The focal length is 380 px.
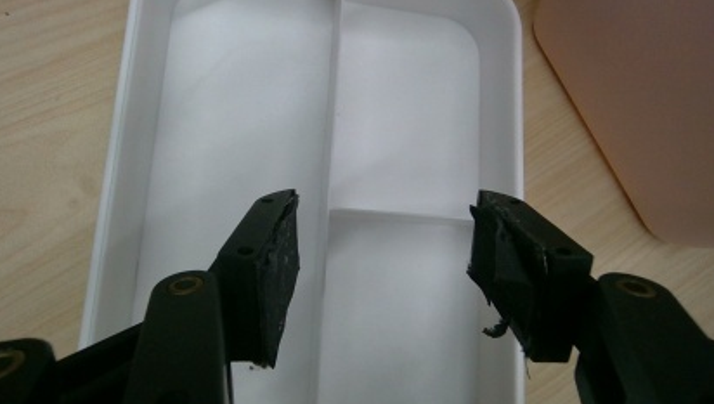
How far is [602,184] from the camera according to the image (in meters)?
0.193

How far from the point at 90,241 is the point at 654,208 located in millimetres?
252

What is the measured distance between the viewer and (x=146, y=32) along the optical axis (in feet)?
0.527

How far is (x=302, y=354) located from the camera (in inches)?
6.30

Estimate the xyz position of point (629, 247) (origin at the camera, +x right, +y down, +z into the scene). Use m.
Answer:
(0.140, 0.023, 0.192)

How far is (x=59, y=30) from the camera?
15.9cm

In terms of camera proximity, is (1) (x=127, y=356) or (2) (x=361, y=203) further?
(2) (x=361, y=203)

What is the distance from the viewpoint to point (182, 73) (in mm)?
166

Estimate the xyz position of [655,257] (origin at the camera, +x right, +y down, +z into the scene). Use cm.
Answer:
(15.4, 2.9, 19.3)

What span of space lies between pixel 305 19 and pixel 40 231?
0.145m

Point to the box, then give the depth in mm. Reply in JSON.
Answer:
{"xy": [647, 106], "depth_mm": 157}

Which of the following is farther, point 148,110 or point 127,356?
point 148,110

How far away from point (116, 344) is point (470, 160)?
16.0 cm

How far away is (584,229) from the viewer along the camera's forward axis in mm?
189

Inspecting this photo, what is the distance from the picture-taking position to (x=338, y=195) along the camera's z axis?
0.561 feet

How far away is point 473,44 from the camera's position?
0.628 ft

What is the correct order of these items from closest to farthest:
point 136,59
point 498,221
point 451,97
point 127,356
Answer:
point 127,356 → point 498,221 → point 136,59 → point 451,97

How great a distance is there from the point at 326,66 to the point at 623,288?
0.149m

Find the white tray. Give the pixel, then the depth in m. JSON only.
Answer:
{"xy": [146, 167], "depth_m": 0.156}
